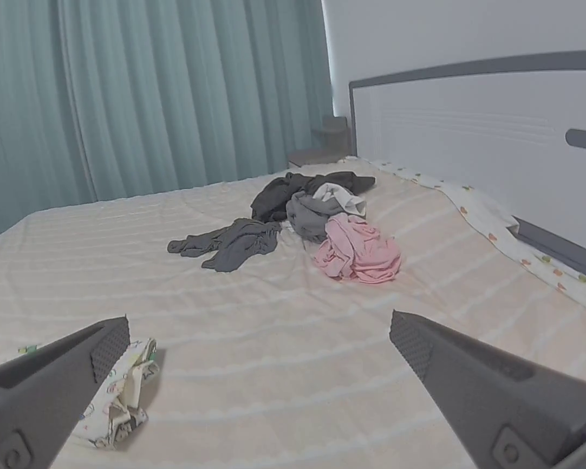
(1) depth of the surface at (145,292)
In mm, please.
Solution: 611 mm
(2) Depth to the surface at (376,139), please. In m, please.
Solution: 1.322 m
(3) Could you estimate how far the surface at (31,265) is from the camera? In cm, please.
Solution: 70.5 cm
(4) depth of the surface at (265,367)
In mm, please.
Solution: 428 mm
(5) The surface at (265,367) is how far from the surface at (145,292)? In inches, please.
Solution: 14.1 in
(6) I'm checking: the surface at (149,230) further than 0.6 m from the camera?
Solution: Yes
